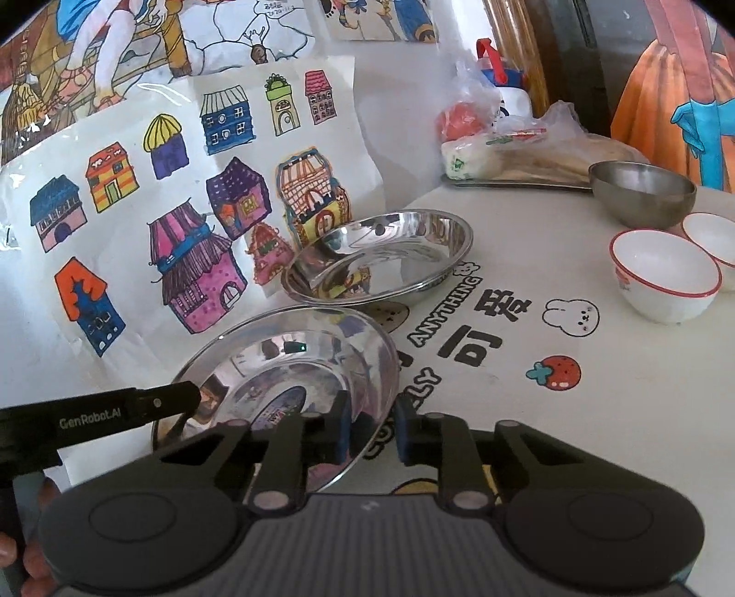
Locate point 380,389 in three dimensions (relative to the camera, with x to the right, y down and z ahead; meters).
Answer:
(0.004, 0.033, 0.159)

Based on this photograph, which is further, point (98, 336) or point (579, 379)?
point (98, 336)

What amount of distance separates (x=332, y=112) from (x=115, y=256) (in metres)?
0.273

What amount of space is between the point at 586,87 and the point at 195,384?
894 millimetres

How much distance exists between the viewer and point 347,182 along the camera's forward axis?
364mm

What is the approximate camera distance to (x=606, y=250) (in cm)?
24.6

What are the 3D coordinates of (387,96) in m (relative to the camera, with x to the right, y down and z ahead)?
(0.023, -0.298, 0.385)

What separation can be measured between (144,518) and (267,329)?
6.72 inches

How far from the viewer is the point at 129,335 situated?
9.36 inches

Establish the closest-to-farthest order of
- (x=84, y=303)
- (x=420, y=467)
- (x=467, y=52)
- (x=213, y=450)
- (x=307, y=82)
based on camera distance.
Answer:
(x=213, y=450) < (x=420, y=467) < (x=84, y=303) < (x=307, y=82) < (x=467, y=52)

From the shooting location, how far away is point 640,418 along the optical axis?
127 millimetres

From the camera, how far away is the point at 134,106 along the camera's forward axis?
0.186 metres

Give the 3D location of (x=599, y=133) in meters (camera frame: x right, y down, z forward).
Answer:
(0.538, -0.438, 0.579)

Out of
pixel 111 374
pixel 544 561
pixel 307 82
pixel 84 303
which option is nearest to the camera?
pixel 544 561

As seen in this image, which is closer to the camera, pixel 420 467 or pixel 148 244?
pixel 420 467

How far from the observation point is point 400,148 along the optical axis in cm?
42.5

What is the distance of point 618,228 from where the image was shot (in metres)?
0.269

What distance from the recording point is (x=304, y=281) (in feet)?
0.934

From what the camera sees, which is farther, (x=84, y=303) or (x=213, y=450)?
(x=84, y=303)

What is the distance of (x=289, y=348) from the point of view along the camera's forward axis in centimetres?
20.5

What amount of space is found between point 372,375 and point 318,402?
0.035 metres

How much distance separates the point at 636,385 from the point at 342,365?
167 millimetres

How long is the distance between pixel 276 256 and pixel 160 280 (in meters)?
0.117
